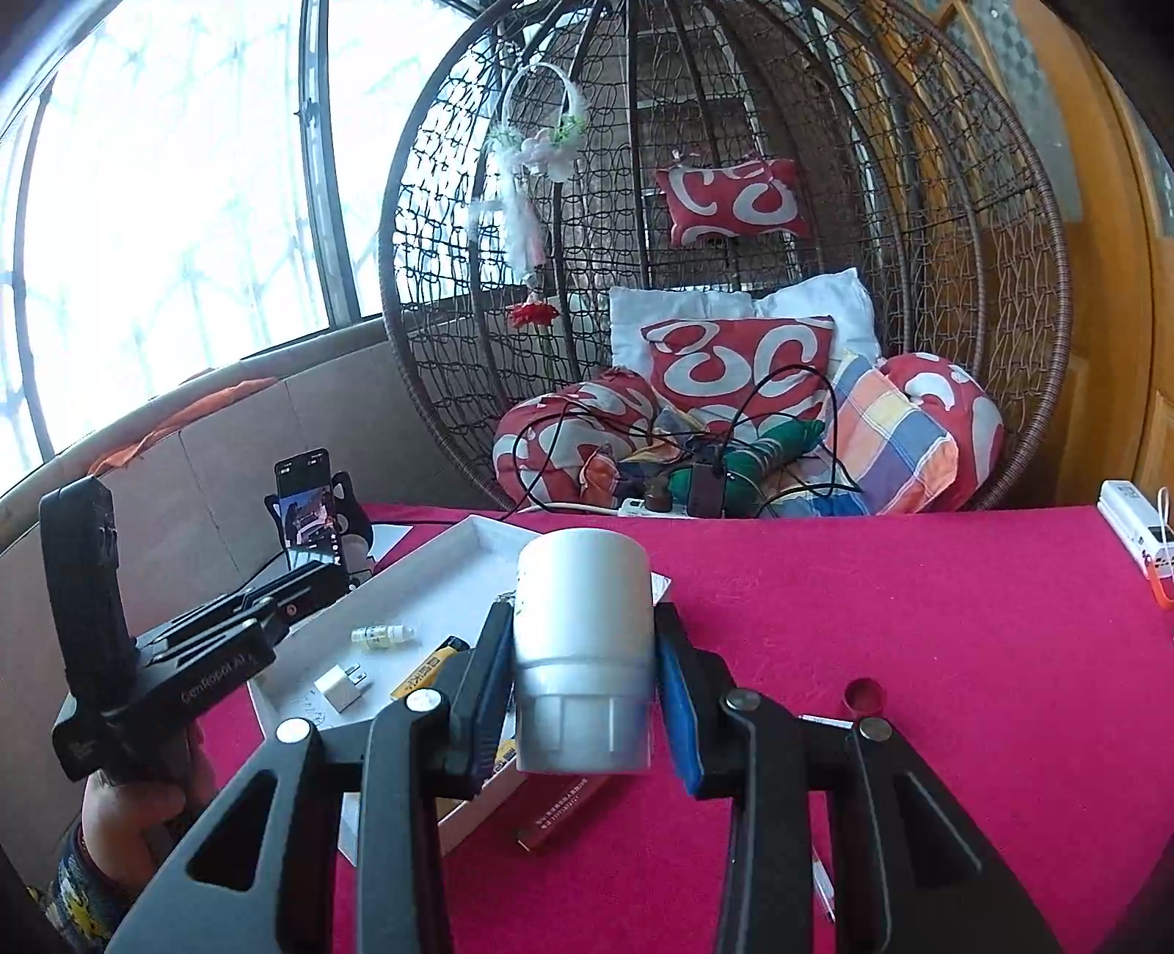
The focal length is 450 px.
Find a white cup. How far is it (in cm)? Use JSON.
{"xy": [582, 649], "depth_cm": 9.4}
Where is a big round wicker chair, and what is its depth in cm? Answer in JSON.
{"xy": [734, 257], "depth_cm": 89.8}
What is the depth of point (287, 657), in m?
0.336
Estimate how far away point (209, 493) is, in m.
0.450
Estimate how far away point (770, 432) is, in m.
0.675
